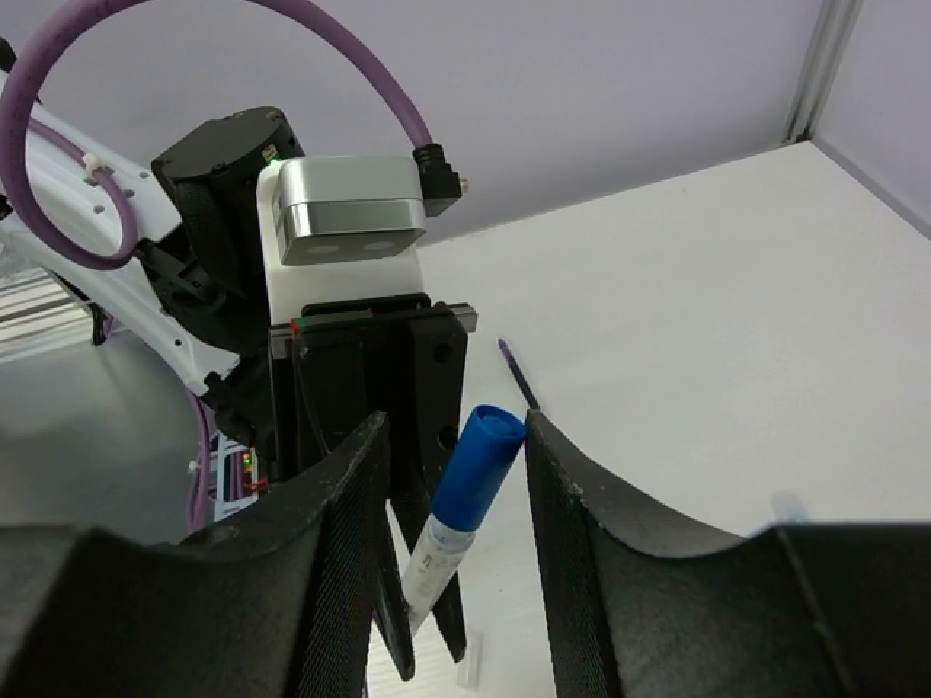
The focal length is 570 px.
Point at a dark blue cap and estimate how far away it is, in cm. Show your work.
Pixel: (492, 436)
Edges: (450, 455), (502, 481)
Size in the image = sqrt((502 - 450)^2 + (481 - 455)^2) = 58 px
True size: about 1.4 cm
Distance = focal length * true size / size in the image = 570 * 1.4 / 58 = 13.8 cm
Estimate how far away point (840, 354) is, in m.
0.570
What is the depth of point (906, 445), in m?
0.502
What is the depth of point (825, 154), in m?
0.764
